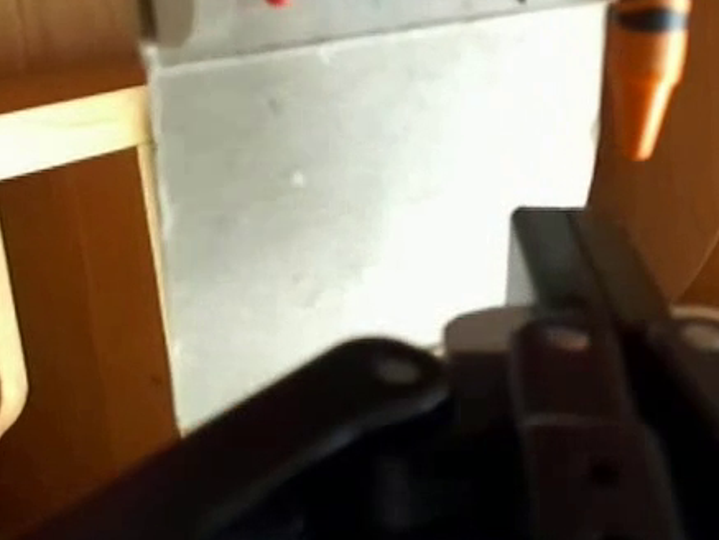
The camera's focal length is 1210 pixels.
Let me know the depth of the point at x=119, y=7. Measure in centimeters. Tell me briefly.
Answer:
The z-distance from the camera to the point at x=119, y=7 is 52.3 centimeters.
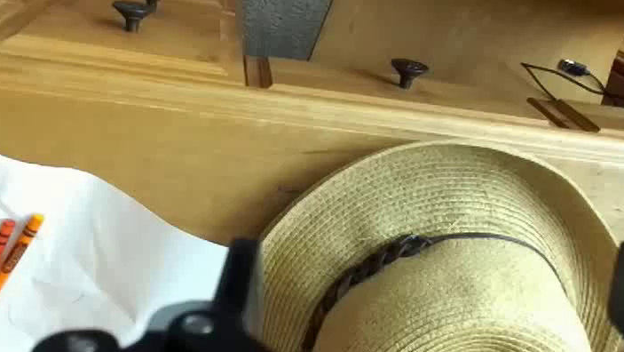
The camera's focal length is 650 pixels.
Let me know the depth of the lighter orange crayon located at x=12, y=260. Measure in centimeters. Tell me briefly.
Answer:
The z-distance from the camera to the lighter orange crayon located at x=12, y=260 is 44.0 centimeters.
